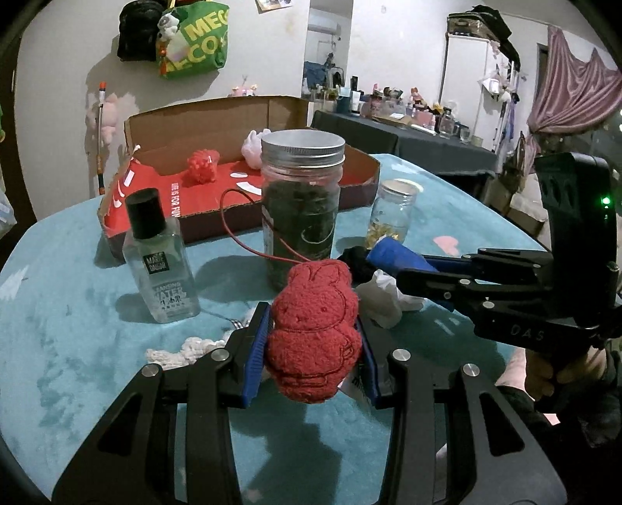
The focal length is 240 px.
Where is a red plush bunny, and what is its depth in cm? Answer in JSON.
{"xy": [314, 340], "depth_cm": 8.7}
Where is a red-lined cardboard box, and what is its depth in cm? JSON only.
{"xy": [167, 134], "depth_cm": 35.8}
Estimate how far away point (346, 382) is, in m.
0.087
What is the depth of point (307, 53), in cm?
101.7
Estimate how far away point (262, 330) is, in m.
0.095
